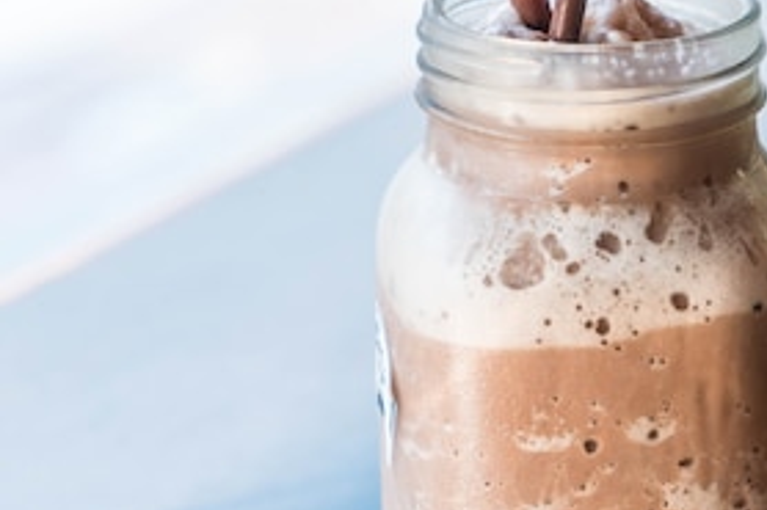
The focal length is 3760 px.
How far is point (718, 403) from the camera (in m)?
0.692
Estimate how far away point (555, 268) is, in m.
0.685
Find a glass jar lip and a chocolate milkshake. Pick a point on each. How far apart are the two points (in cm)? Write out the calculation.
Glass jar lip: pixel (594, 62), depth ≈ 68.1 cm
Chocolate milkshake: pixel (594, 376), depth ≈ 68.3 cm
Offset across the image ≈ 5.7 cm
Depth offset = 68.3 − 68.1 = 0.2 cm
Total distance = √(offset across the image² + depth offset²) = √(5.7² + 0.2²) = 5.7 cm
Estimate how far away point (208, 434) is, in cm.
87.6
